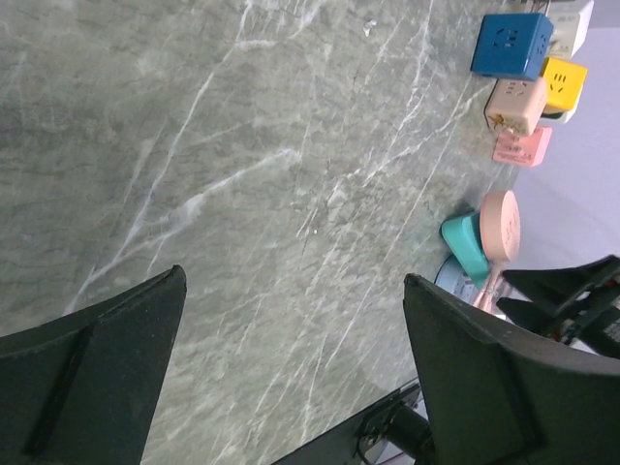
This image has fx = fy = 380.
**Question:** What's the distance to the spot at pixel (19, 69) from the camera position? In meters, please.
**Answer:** The spot at pixel (19, 69) sits about 0.144 meters away.

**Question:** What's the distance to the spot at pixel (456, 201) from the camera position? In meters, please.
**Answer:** The spot at pixel (456, 201) sits about 0.540 meters away.

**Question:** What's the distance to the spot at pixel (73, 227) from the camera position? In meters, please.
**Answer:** The spot at pixel (73, 227) sits about 0.176 meters away.

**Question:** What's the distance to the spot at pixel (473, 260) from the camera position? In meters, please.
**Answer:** The spot at pixel (473, 260) sits about 0.526 meters away.

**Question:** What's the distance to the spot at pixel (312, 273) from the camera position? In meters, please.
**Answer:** The spot at pixel (312, 273) sits about 0.333 meters away.

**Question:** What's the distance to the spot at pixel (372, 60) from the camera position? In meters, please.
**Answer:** The spot at pixel (372, 60) sits about 0.297 meters away.

